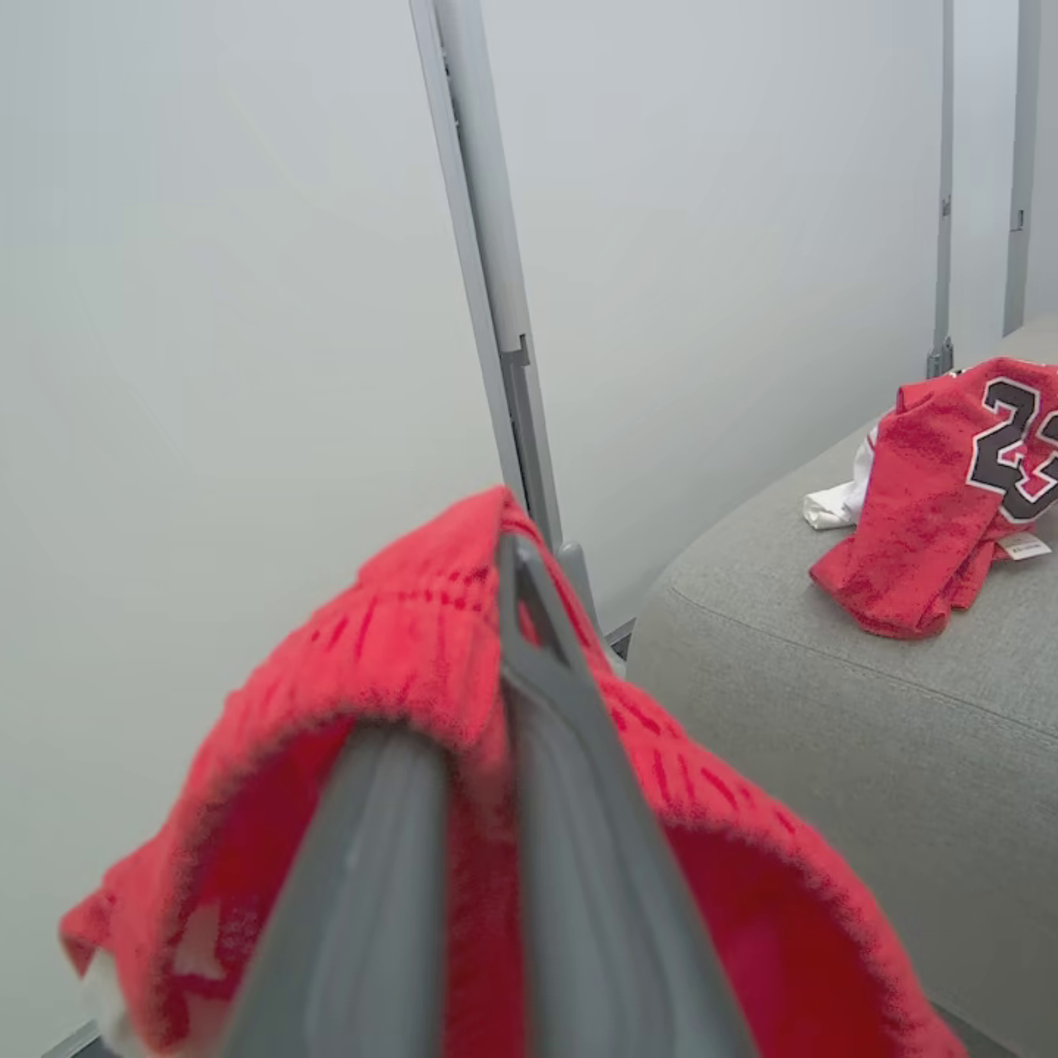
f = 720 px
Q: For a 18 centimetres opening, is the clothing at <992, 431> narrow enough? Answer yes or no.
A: yes
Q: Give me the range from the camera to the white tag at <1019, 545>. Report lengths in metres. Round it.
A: roughly 0.45 metres
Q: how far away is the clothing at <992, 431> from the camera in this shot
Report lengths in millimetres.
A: roughly 437 millimetres
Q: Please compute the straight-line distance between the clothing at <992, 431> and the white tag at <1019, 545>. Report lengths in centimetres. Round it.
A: roughly 8 centimetres
